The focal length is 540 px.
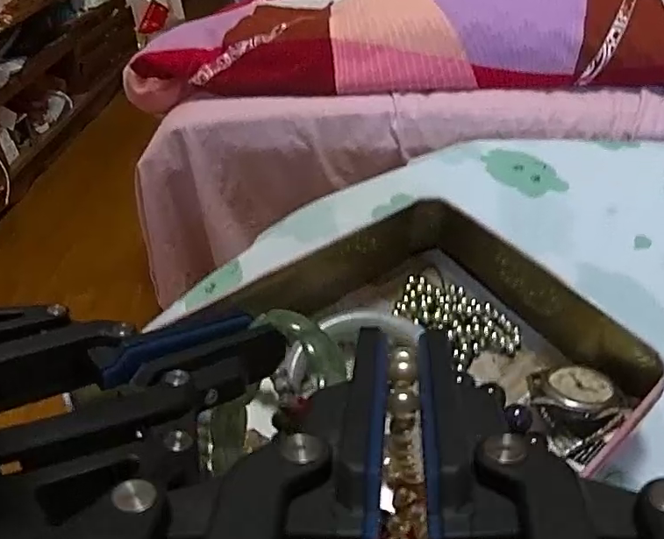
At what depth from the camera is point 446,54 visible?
72.4cm

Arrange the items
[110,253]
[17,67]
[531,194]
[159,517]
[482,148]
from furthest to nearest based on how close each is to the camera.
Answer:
[17,67], [110,253], [482,148], [531,194], [159,517]

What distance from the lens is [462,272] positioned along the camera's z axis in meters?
0.27

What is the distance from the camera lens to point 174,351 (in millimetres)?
161

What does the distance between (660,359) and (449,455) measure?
14.3 cm

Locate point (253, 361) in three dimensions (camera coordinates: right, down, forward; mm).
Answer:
(-25, 29, 169)

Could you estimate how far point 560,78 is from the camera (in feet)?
2.32

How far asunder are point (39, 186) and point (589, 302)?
1833 mm

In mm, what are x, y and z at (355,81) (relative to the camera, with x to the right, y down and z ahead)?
(32, -275, 754)

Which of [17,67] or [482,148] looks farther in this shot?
[17,67]

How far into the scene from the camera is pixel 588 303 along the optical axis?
204 mm

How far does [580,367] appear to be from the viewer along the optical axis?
0.21 meters

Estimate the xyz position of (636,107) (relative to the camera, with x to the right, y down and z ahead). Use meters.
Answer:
(0.452, -0.236, 0.683)

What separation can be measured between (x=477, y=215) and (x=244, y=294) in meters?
0.16

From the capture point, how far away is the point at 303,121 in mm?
763

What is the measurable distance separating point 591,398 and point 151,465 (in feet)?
0.55

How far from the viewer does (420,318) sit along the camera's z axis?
251mm

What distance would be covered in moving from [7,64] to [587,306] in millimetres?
1877

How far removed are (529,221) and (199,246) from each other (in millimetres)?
717

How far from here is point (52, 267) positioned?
1.31 metres

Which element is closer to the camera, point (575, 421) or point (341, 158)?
point (575, 421)

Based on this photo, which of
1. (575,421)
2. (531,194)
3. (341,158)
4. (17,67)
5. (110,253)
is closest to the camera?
(575,421)

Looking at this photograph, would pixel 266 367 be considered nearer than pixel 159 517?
No
